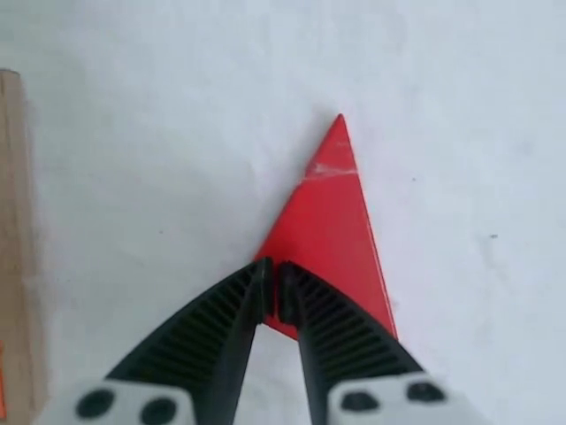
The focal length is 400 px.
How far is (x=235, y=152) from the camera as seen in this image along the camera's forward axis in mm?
121

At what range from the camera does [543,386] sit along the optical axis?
14.0cm

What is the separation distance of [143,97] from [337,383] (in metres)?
0.094

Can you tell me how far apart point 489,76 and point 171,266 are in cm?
11.3

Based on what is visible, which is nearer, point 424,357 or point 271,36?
point 271,36

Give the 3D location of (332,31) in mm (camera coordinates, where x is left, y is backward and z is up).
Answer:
(-12, -114, 52)

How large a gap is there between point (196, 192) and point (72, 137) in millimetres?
40

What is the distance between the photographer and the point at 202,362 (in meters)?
0.086

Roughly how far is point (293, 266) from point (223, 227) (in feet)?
0.083

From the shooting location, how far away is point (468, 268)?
0.130m

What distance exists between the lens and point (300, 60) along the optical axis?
0.380 feet

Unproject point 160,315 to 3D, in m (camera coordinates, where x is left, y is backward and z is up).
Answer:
(0.043, -0.132, -0.034)

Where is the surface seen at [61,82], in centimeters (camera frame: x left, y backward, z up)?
(6.7, -11.6, 3.8)

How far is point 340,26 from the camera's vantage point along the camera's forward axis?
0.375ft

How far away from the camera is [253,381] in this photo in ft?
0.450

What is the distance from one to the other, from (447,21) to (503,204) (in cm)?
5.8

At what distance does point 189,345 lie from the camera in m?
0.091

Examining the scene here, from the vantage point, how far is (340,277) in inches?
5.12

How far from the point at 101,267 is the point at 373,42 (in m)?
0.108
